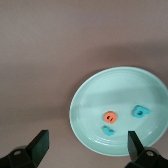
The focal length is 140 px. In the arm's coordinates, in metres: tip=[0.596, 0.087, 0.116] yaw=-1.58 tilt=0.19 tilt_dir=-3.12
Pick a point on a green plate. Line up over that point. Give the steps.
Green plate: at (90, 94)
Where the gripper would land: (92, 98)
Error right in the picture ≈ -0.003 m
Error up in the picture ≈ 0.007 m
Picture right, in the arm's axes = (cos(yaw), sin(yaw)) = (cos(-1.58), sin(-1.58)) = (-0.009, -1.000)
Picture up, in the arm's axes = (-sin(yaw), cos(yaw)) = (1.000, -0.009)
Move = error right × picture right + error up × picture up = -0.003 × (-0.009, -1.000) + 0.007 × (1.000, -0.009) = (0.007, 0.003) m
Target = tip + move = (0.596, 0.087) + (0.007, 0.003) = (0.603, 0.090) m
Length of the move = √(0.007² + 0.003²) = 0.008 m
Lined up before the move (within 0.02 m)? 0.008 < 0.02, so yes
